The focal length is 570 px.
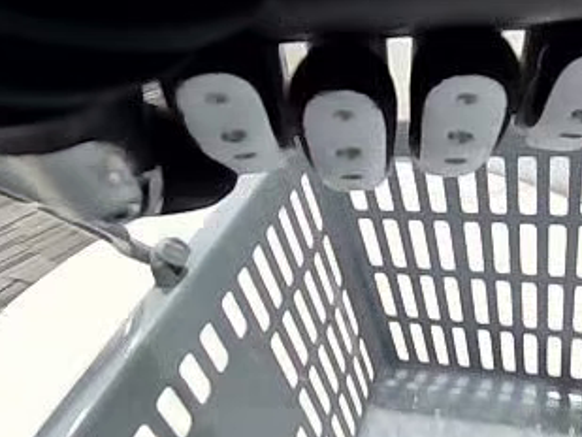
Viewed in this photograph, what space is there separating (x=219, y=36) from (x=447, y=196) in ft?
0.82

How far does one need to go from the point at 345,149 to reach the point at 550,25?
0.111ft

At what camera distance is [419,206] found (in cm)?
31.6

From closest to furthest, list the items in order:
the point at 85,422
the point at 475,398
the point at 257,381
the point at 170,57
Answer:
1. the point at 170,57
2. the point at 85,422
3. the point at 257,381
4. the point at 475,398

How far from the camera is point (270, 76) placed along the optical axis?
0.267 ft

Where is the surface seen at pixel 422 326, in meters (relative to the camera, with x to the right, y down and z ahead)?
(0.085, 0.069, 0.359)

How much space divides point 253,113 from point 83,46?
2.7cm

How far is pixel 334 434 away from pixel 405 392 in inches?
2.78

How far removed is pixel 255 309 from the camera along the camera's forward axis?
0.808 feet

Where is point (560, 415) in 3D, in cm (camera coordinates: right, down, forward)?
(16.4, 12.0, 33.6)

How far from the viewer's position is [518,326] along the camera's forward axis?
1.076ft

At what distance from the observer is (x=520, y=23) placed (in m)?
0.07

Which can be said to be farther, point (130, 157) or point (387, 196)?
point (387, 196)

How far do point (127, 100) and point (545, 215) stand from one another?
255 millimetres

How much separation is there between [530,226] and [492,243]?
0.075 ft

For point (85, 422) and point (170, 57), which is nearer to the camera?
point (170, 57)

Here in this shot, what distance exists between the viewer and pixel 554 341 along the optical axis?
1.106ft

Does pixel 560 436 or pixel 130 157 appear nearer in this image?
pixel 130 157

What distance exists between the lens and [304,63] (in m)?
0.08

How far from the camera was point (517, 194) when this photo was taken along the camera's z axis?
281mm

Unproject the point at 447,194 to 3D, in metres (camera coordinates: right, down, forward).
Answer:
(0.085, -0.013, 0.301)

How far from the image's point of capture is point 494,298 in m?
0.33

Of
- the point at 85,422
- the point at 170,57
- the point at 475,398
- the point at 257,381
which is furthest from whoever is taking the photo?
the point at 475,398
